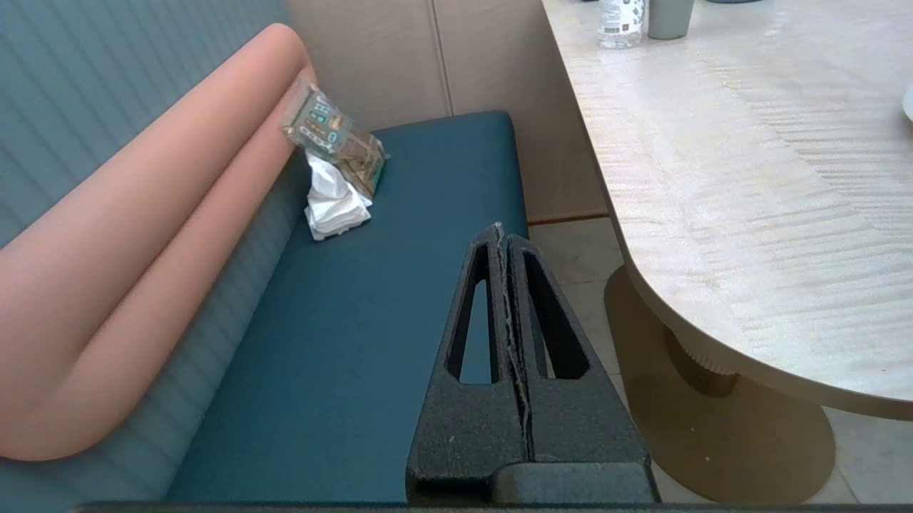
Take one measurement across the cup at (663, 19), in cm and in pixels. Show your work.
Physical size ≈ 6.5 cm
Edge pixels: (648, 19), (689, 19)
Size in the image = 689 - 648 = 41 px
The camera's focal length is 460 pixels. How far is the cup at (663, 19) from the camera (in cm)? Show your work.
Depth = focal length * physical size / size in the image = 460 * 6.5 / 41 = 72.9 cm
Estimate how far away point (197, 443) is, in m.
0.700
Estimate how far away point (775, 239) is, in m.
0.378
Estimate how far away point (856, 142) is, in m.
0.463
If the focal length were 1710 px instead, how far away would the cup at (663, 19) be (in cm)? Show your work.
Depth = focal length * physical size / size in the image = 1710 * 6.5 / 41 = 271.1 cm
